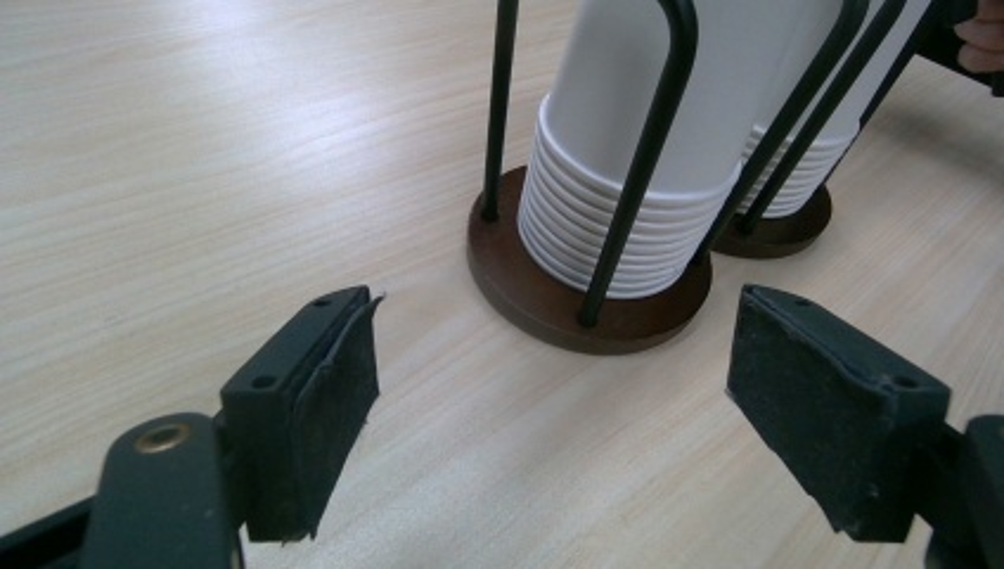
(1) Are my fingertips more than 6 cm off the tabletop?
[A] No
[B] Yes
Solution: B
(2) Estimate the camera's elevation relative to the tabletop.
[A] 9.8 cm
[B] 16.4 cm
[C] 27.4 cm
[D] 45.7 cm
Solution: B
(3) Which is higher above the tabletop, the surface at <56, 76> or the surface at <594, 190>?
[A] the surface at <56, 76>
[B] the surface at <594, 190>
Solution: B
